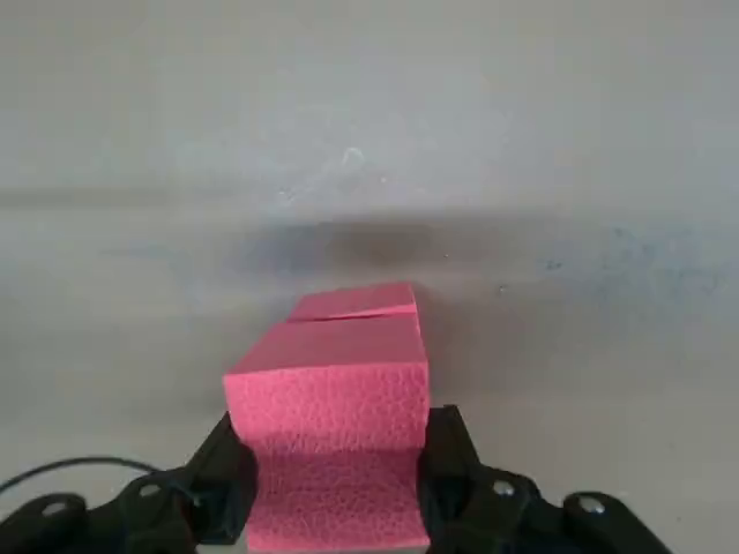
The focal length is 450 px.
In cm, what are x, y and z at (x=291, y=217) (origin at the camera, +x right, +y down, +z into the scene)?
(-4.5, -3.6, 24.9)

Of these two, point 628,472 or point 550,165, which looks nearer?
point 550,165

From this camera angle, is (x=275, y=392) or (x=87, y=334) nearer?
(x=275, y=392)

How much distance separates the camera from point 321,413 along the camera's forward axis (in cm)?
11.8

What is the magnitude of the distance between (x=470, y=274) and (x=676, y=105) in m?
0.141

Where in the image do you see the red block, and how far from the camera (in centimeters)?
(330,392), 11.6 centimeters

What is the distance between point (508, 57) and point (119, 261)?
0.794ft

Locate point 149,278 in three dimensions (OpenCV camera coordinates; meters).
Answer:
(-0.129, -0.002, 0.256)

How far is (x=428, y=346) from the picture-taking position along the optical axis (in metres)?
0.262

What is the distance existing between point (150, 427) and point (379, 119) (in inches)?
8.99

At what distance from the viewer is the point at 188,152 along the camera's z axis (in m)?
0.243

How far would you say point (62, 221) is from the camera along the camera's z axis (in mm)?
250

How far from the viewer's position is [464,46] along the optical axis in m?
0.232

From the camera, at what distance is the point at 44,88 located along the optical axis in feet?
0.778

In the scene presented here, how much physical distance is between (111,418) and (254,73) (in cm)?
22.1

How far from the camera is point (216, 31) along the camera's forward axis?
23.1 centimetres

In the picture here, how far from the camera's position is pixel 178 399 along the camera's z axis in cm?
27.0
